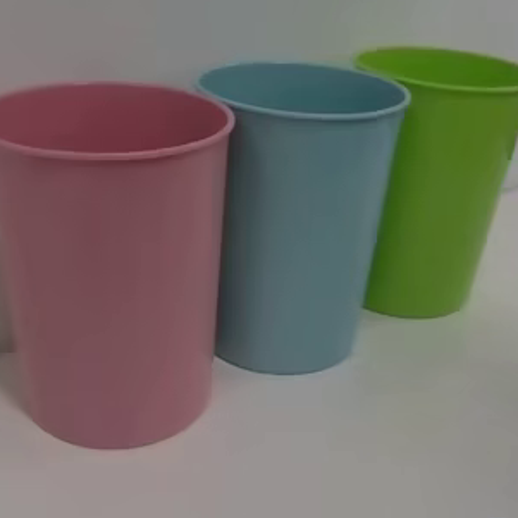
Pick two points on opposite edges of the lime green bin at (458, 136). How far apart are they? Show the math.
Actual size: about 26.0 cm
Edge pixels: (446, 50), (446, 314)
Apparent size = 314 - 50 = 264 px
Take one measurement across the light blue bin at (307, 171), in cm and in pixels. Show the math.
Actual size: about 26.6 cm
Edge pixels: (303, 64), (303, 372)
Apparent size = 372 - 64 = 308 px
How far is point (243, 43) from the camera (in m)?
0.57
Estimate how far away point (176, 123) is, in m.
0.49
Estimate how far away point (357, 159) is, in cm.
48.4
